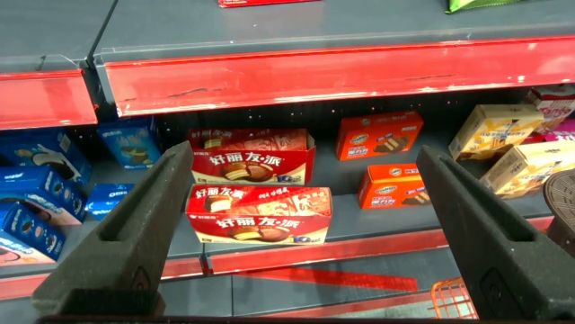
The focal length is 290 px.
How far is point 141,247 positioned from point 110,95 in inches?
7.88

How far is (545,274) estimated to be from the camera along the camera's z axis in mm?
69

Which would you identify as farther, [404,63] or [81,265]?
[404,63]

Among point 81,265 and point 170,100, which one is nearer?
point 81,265

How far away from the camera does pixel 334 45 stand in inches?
9.42

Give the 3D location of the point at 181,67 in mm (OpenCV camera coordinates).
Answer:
(-83, -74, 233)

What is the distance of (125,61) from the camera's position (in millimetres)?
224

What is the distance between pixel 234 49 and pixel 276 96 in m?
0.053

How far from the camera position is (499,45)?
25.3 cm

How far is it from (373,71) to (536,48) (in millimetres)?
148

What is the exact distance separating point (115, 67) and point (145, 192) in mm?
178

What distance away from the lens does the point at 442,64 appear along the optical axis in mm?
259

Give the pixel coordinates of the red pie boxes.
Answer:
[258,202]

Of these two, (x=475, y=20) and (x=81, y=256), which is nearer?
(x=81, y=256)

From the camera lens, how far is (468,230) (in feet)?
0.300

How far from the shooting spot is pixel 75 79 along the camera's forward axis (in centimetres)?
21.9

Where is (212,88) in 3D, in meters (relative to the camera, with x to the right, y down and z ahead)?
(-0.061, -0.061, 0.246)

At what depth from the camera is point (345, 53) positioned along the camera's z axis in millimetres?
245
